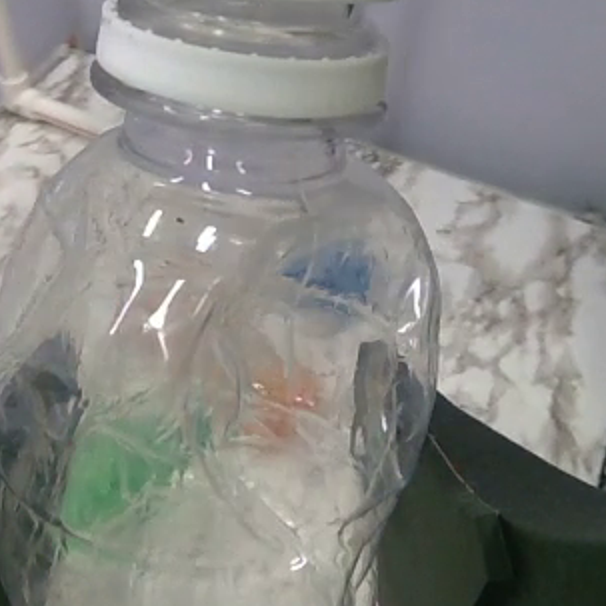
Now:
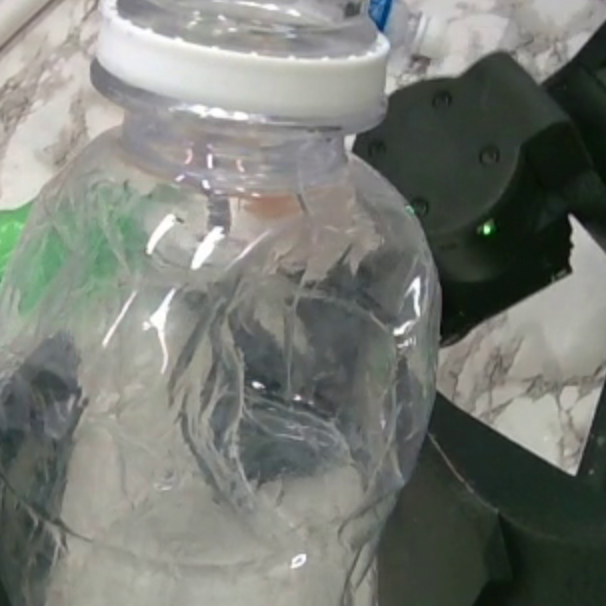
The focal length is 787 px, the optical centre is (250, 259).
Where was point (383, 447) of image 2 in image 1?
on the gripper
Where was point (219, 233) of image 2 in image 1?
moved
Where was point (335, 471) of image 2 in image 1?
moved
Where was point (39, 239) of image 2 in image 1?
moved
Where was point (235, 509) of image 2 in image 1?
moved
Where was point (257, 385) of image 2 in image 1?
moved
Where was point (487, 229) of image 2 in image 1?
hidden
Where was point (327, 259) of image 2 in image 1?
moved
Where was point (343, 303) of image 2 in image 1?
moved
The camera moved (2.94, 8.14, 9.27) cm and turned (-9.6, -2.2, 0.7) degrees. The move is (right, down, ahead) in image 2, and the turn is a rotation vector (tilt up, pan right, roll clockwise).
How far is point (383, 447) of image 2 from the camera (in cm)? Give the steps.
Match in image 1: it moves with the camera, so can't triangulate
Depth ≈ 8.6 cm
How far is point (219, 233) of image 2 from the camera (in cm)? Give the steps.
Match in image 1: it moved, so can't triangulate
Depth ≈ 7.5 cm
